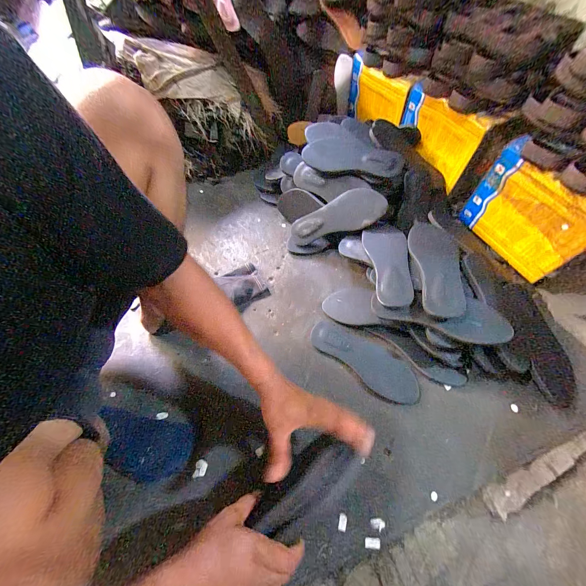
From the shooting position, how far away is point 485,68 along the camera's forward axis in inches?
22.34

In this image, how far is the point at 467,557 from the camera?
398mm

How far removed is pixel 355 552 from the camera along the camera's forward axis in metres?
0.396

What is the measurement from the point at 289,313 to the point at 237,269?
19.4 cm

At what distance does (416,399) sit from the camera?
0.504 metres

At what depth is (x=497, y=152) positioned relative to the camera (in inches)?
22.53

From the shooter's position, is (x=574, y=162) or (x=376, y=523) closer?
(x=376, y=523)

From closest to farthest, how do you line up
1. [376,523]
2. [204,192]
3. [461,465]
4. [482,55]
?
[376,523] → [461,465] → [482,55] → [204,192]

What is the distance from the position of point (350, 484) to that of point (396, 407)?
0.537 ft

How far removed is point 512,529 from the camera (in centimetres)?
40.8

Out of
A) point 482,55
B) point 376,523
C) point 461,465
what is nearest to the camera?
point 376,523

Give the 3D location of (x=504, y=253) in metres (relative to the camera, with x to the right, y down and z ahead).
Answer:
(0.547, -0.103, 0.639)

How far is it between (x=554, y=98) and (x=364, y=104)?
1.655ft

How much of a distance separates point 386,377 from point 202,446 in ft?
1.293

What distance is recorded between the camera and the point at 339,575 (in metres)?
0.383

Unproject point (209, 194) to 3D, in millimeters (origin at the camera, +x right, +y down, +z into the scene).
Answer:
(-283, -335, 839)

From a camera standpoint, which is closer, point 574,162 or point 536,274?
point 574,162

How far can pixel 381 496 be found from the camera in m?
0.431

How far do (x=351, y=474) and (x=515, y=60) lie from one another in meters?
0.937

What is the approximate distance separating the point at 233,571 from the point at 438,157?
0.939 m

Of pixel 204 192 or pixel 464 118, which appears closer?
pixel 464 118

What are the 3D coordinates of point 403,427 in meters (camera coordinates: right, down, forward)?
(0.216, 0.263, 0.481)

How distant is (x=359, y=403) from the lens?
1.652ft
